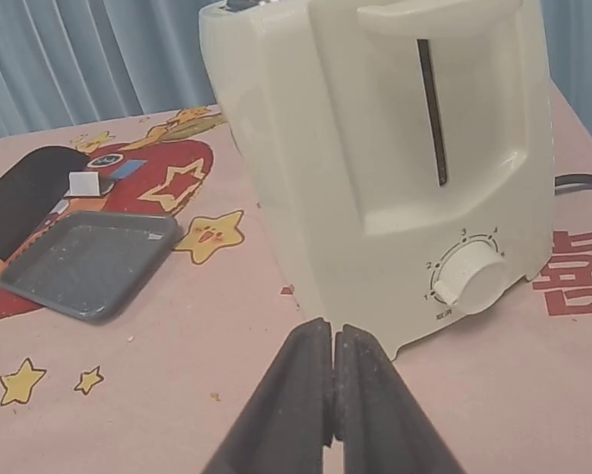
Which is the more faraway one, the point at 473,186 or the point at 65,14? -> The point at 65,14
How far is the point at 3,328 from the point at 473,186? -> Approx. 343 mm
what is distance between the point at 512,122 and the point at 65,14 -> Approx. 1503 mm
